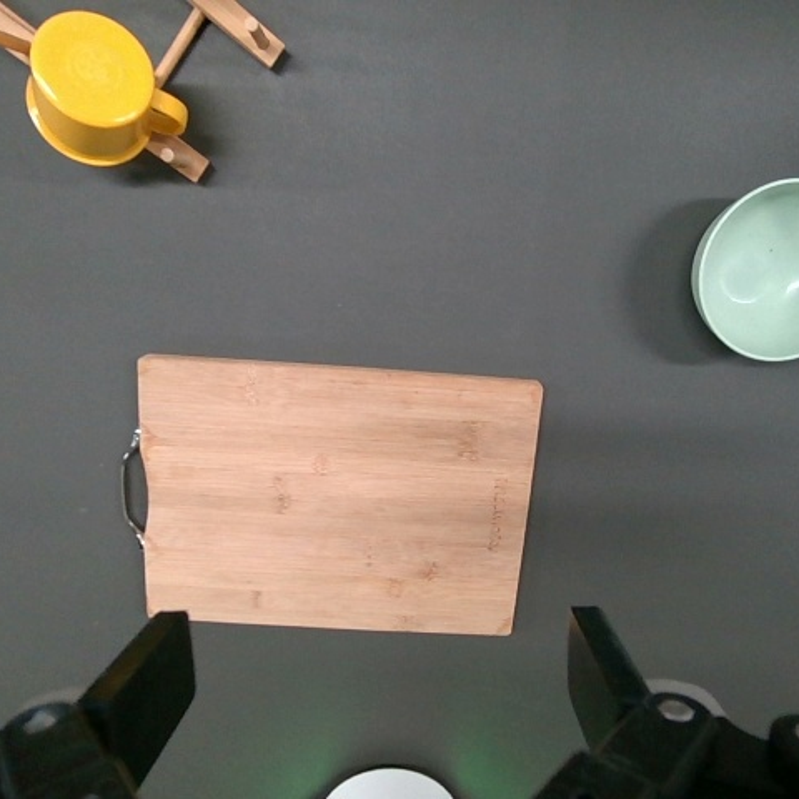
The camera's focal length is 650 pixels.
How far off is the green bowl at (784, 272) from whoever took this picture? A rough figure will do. It's 524 mm away.
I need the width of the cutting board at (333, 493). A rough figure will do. It measures about 326 mm.
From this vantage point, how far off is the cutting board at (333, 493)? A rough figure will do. About 554 mm from the camera.
